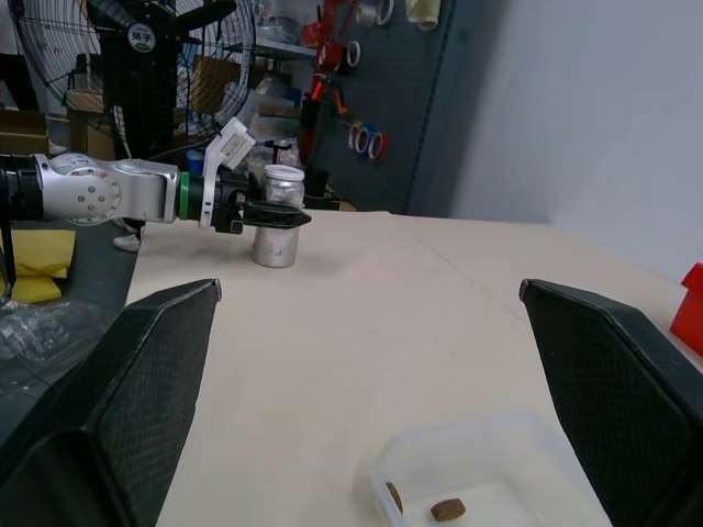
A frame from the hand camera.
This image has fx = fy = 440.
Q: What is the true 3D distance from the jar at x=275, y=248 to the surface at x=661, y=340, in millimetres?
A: Just about 469 mm.
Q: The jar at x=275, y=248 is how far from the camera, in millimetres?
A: Depth: 515 mm.
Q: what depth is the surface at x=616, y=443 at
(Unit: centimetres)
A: Roughly 6.7 cm.
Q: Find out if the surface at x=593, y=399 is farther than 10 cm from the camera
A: No
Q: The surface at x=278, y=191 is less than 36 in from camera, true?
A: Yes
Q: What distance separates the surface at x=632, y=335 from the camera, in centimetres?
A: 6.7 cm, roughly.
